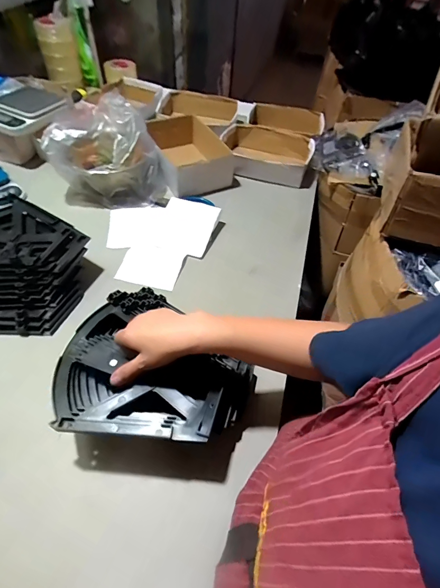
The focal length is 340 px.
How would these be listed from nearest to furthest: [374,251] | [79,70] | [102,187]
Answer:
1. [374,251]
2. [102,187]
3. [79,70]

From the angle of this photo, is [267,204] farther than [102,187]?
Yes

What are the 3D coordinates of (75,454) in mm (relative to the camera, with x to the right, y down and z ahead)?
(-205, 229, 481)

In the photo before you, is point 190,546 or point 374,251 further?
point 374,251

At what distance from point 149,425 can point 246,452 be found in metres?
0.158

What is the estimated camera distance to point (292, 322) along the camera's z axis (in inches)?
17.46

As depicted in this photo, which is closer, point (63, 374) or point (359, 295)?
point (63, 374)

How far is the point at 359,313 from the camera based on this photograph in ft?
2.195

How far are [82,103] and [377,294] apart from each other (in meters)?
1.070

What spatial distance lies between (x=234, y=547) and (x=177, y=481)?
5.68 inches

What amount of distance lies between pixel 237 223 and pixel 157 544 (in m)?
0.761

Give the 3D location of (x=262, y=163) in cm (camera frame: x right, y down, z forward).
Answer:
(11.3, -34.8, 90.3)

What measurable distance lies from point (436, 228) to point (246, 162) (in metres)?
0.513

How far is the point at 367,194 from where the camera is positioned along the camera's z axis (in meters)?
0.810

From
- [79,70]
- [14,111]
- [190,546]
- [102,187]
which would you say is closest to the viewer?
[190,546]

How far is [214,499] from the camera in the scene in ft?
1.496

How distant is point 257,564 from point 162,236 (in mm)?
629

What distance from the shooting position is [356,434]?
216 mm

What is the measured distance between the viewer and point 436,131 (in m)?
0.489

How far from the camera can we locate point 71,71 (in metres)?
1.304

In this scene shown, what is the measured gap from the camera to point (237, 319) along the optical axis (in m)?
0.420

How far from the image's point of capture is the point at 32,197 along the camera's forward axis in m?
0.890

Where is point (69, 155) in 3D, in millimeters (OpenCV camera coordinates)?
(-343, -315, 767)
